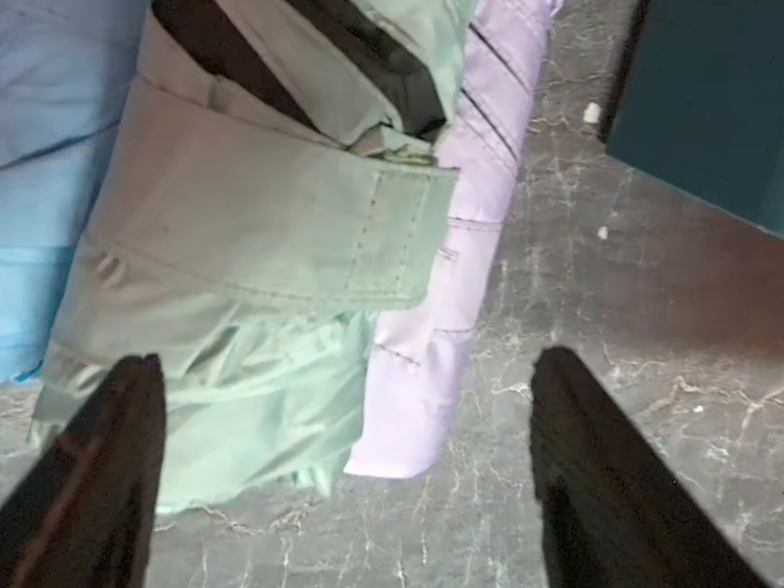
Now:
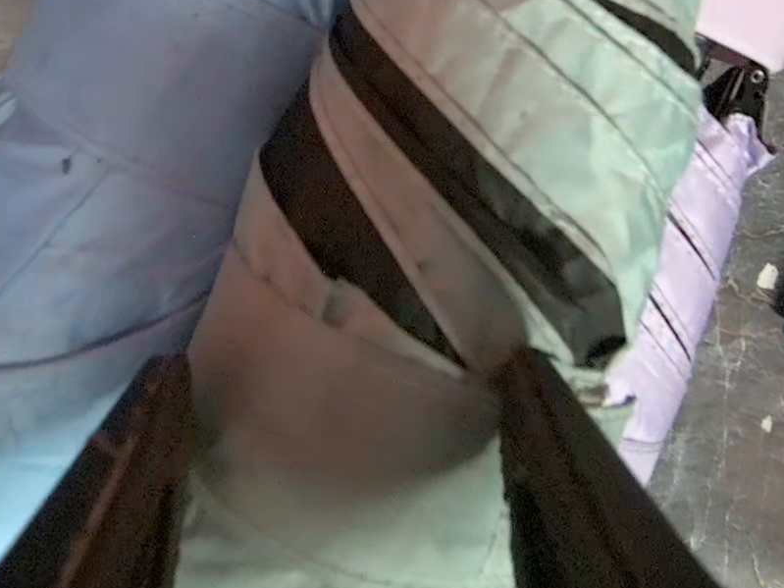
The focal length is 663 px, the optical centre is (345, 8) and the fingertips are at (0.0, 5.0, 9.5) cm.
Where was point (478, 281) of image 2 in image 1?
[326, 70]
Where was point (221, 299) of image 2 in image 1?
[130, 117]
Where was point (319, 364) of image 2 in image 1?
[208, 141]
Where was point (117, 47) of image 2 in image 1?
out of view
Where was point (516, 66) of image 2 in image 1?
out of view
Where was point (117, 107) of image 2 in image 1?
out of view
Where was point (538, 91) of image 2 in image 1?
out of view
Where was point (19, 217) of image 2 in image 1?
out of view
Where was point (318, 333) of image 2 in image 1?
[206, 118]
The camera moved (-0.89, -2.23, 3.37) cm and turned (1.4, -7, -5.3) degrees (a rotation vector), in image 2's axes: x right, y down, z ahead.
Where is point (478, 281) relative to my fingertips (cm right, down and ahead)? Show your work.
Match in image 1: (326, 70)
Lens distortion: small
Without the rotation = (326, 70) rotated by (-1.4, 7, 5.3) degrees = (401, 88)
Parallax in y = 88 - 281 = -193 px
Pixels from centre = 88 - 8 = 80 px
Depth = (focal length * move down - pixels from centre * move ahead) / parallax = (663 * (-2.23) - 80 * 3.37) / (-193) = (-1478.49 - 269.6) / (-193) = -1748.09 / (-193) = 9.1 cm
Right of the camera ≈ 1.8 cm
Down from the camera ≈ 3.5 cm
From the fingertips = (right, down, depth) - fingertips = (1.8, 3.5, 9.1) - (0.0, 5.0, 9.5) = (1.8, -1.5, -0.4) cm
Between the fingers? maybe
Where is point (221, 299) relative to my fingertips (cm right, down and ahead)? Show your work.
Match in image 1: (130, 117)
Lens distortion: small
Without the rotation = (130, 117) rotated by (-1.4, 7, 5.3) degrees = (206, 114)
Parallax in y = 114 - 299 = -185 px
Pixels from centre = 114 - 8 = 106 px
Depth = (focal length * move down - pixels from centre * move ahead) / parallax = (663 * (-2.23) - 106 * 3.37) / (-185) = (-1478.49 - 357.22) / (-185) = -1835.71 / (-185) = 9.9 cm
Right of the camera ≈ -1.9 cm
Down from the camera ≈ 4.1 cm
From the fingertips = (right, down, depth) - fingertips = (-1.9, 4.1, 9.9) - (0.0, 5.0, 9.5) = (-1.9, -0.9, 0.4) cm
Between the fingers? maybe
